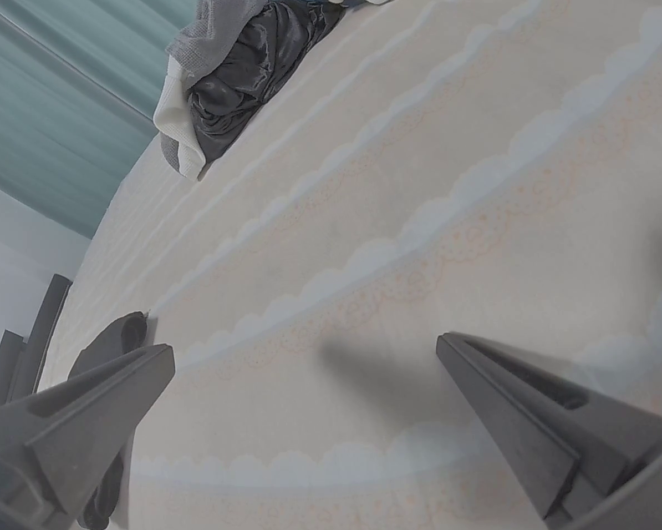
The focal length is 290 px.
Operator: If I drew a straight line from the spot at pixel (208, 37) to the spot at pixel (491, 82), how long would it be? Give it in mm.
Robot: Approximately 305 millimetres.
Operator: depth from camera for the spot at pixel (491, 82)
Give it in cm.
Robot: The depth is 11.3 centimetres.
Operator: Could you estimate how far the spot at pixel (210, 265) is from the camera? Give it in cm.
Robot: Estimated at 22.4 centimetres.
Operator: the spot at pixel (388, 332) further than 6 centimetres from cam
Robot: Yep
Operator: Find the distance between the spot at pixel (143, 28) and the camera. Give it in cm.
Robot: I'd estimate 98.2 centimetres.
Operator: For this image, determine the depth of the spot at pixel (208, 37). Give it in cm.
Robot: Roughly 24.2 centimetres from the viewpoint.
